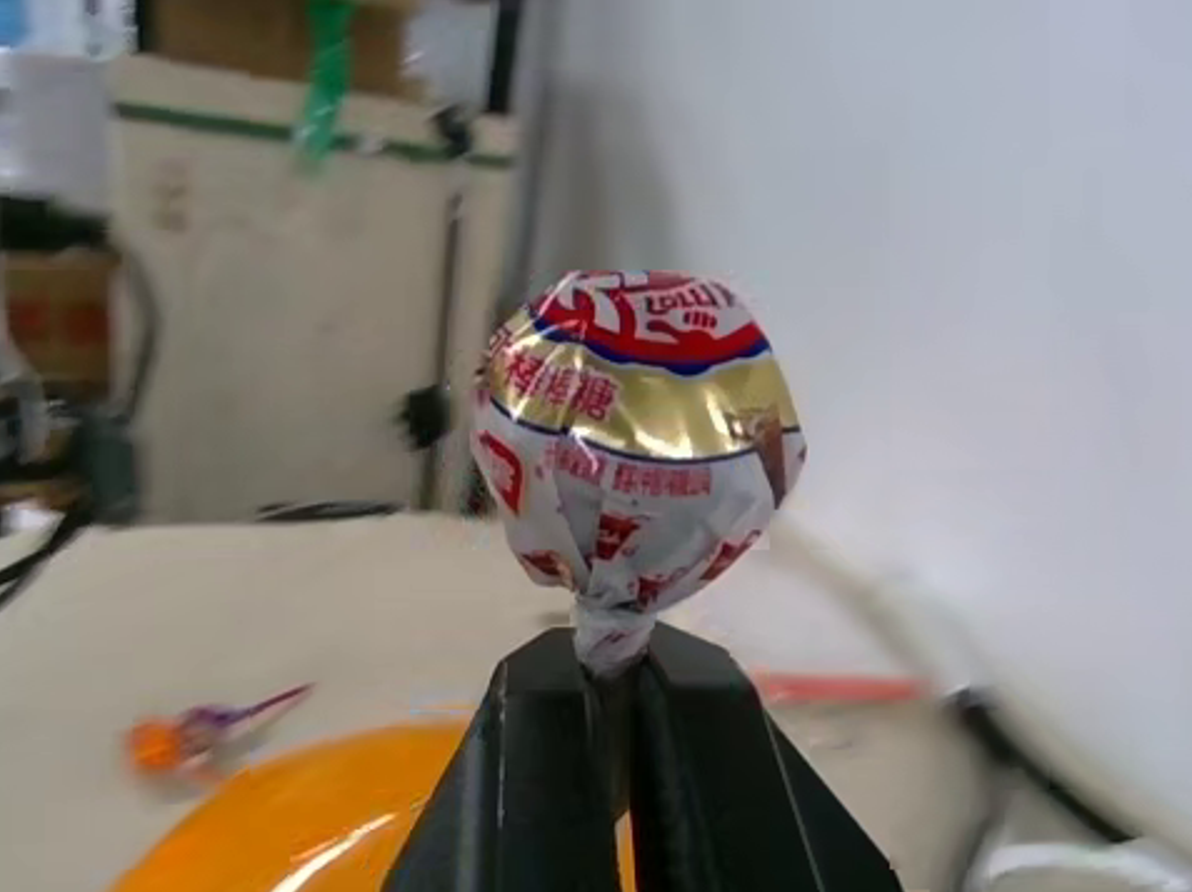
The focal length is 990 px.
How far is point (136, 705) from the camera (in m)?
0.514
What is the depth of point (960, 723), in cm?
63.6
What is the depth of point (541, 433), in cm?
8.0
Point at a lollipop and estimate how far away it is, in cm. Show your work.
Position in the image: (638, 438)
Opposite edges: (548, 296), (719, 572)
Span in pixels = √((719 - 548)² + (572 - 296)²) = 325 px
Real span ≈ 2.8 cm
Distance from the camera = focal length × real span / span in pixels = 990 × 2.8 / 325 = 8.5 cm
